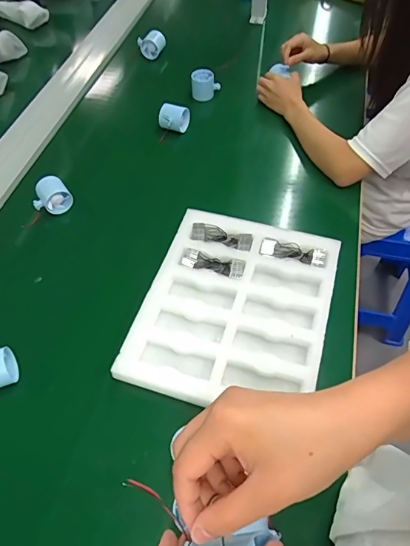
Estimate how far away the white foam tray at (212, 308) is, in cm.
64.9
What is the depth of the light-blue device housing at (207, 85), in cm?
102.7
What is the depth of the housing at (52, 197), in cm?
81.6
